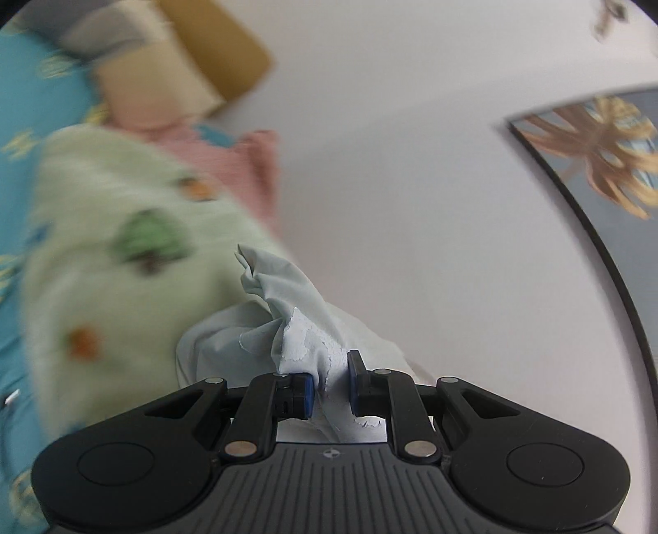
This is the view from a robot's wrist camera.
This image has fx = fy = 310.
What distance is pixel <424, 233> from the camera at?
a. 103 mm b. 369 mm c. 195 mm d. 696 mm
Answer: d
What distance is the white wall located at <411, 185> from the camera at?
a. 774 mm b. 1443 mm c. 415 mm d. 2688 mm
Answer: a
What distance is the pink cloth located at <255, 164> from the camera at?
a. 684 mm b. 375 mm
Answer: a
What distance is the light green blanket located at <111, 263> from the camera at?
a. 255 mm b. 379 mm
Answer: a
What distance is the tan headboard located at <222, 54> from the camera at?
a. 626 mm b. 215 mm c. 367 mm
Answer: a
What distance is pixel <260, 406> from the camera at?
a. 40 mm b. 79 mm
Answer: b
